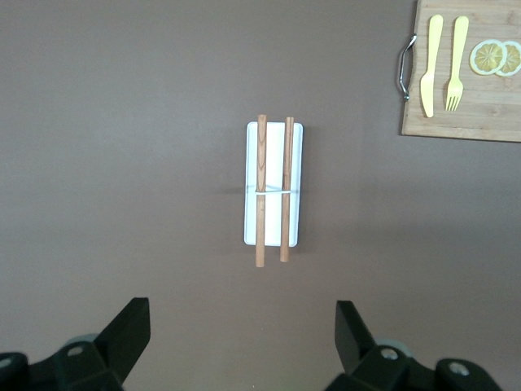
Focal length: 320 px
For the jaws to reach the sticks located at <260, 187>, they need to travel 0.6 centimetres right, 5.0 centimetres up and 33.8 centimetres forward.
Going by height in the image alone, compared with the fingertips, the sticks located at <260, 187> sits higher.
